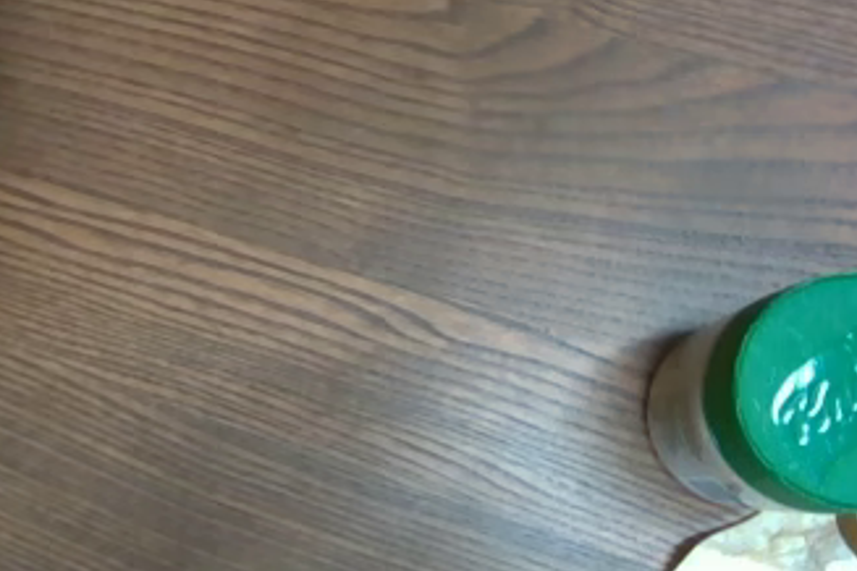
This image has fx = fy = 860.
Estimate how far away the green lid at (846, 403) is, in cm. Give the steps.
Real span ~ 6.3 cm
Endpoints: (846, 276), (846, 509)
Apparent span = 509 - 276 = 233 px
Depth = focal length * real span / apparent span = 860 * 6.3 / 233 = 23.3 cm
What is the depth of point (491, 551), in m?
0.314
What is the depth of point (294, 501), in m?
0.324
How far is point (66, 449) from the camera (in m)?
0.336
